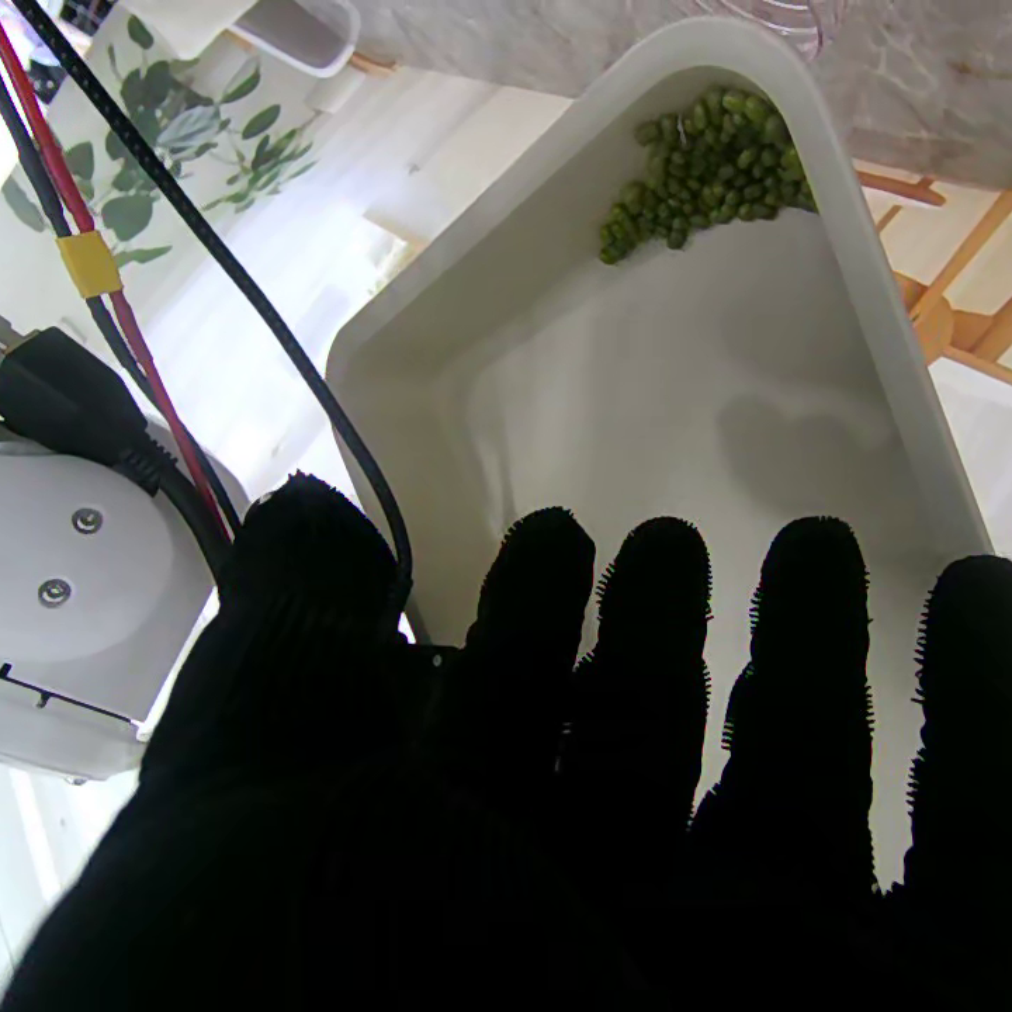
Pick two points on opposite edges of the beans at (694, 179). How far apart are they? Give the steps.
Real size ≈ 3.0 cm
Opposite edges: (676, 111), (708, 229)
Size in pixels = sqrt((708 - 676)^2 + (229 - 111)^2) = 122 px
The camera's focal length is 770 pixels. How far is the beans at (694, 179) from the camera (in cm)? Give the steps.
Depth = focal length * real size / size in pixels = 770 * 3.0 / 122 = 18.9 cm
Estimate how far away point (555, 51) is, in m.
0.592
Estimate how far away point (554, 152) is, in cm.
20.4
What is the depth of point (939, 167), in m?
0.457
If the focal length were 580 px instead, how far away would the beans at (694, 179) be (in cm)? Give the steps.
Depth = focal length * real size / size in pixels = 580 * 3.0 / 122 = 14.3 cm
